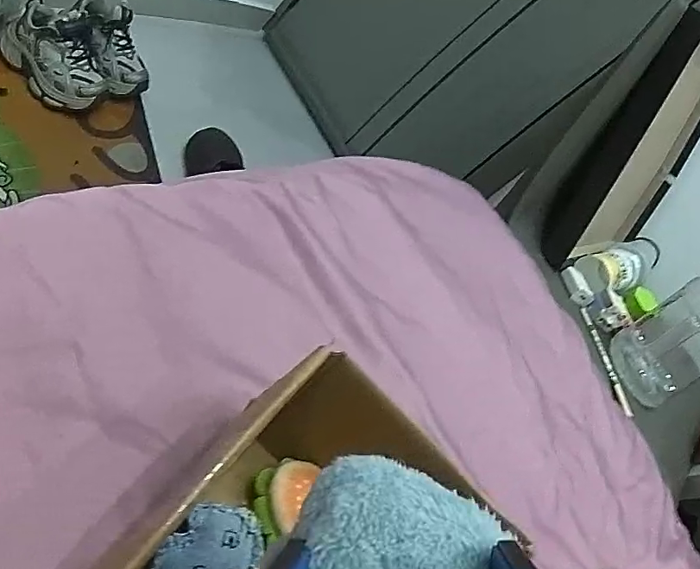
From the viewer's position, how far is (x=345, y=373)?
11.98 inches

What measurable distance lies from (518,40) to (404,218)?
0.80 metres

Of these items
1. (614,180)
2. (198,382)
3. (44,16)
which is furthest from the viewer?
(44,16)

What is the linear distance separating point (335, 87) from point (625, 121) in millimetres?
877

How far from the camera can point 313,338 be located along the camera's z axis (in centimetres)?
42.9

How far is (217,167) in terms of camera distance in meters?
1.16

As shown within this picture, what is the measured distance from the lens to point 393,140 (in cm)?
140.3

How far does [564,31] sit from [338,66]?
55.5 cm

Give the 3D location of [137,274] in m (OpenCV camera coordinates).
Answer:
(-0.127, -0.009, 0.371)

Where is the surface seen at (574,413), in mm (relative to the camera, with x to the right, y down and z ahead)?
(215, 119, 580)

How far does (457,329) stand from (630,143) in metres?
0.40

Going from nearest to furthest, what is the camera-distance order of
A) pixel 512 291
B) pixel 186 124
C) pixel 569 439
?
1. pixel 569 439
2. pixel 512 291
3. pixel 186 124

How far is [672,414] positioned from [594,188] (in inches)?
13.64

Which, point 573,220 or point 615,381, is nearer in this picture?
point 615,381

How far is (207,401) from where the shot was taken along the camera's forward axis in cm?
34.9

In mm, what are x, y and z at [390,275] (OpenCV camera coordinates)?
(32, -7, 519)

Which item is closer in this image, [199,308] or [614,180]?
[199,308]

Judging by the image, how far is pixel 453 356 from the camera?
1.667ft

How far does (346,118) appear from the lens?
4.854 ft

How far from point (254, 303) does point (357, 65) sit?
1.16 meters

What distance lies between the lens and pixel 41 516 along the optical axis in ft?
0.84

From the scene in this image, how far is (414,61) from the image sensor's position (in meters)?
1.35

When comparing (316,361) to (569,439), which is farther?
(569,439)
